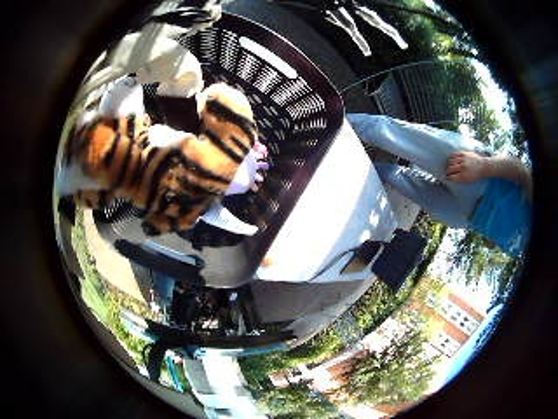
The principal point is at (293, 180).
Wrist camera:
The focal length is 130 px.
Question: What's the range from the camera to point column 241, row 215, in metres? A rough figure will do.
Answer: 0.29

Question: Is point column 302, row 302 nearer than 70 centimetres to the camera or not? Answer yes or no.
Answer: no

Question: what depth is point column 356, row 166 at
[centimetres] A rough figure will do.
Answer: 43

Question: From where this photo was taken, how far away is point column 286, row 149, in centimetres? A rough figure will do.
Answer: 25

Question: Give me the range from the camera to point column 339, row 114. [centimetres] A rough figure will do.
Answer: 17

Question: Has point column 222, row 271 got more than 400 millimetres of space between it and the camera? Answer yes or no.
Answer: no

